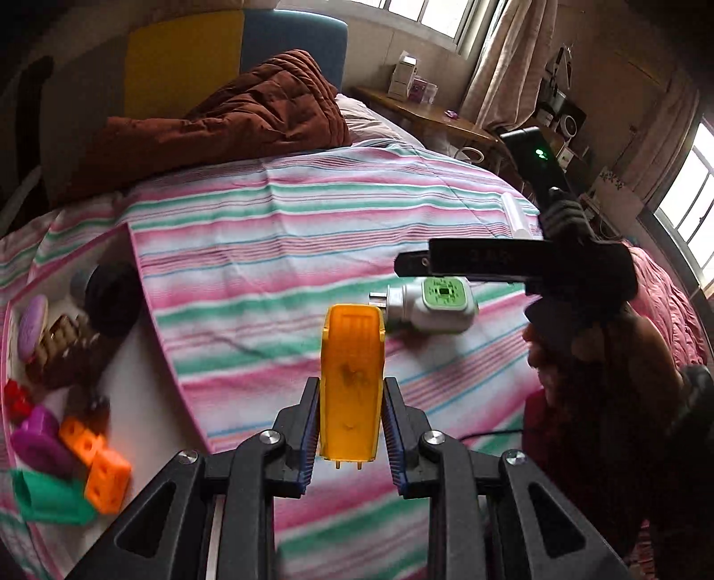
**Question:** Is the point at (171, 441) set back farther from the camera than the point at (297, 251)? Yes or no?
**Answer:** no

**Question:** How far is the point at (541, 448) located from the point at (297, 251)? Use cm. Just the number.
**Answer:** 28.6

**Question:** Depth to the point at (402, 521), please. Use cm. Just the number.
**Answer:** 13.6

